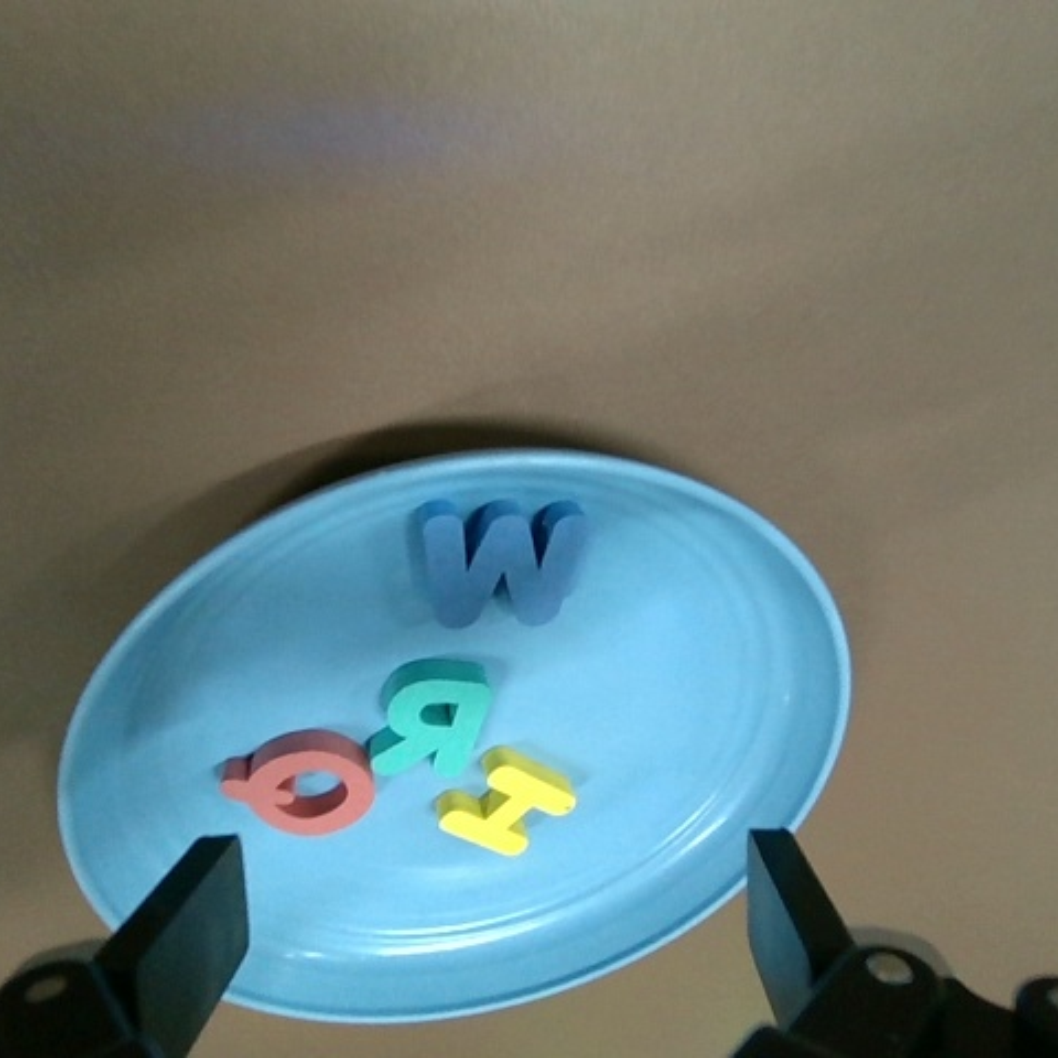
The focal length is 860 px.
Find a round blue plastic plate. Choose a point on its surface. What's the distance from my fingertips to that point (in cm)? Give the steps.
Where the fingertips would meet: at (499, 843), depth ≈ 16.4 cm
Round blue plastic plate: at (686, 682), depth ≈ 23.7 cm
Ahead = object depth - fingertip depth = 23.7 - 16.4 = 7.3 cm
Right of the fingertips ≈ 4.7 cm
Down from the fingertips ≈ -1.8 cm
Straight-line distance = sqrt(ahead^2 + right^2 + down^2) = sqrt(7.3^2 + 4.7^2 + (-1.8)^2) = 8.9 cm
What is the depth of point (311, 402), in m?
0.177
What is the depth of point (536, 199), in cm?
16.6
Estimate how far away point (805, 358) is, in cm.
19.9
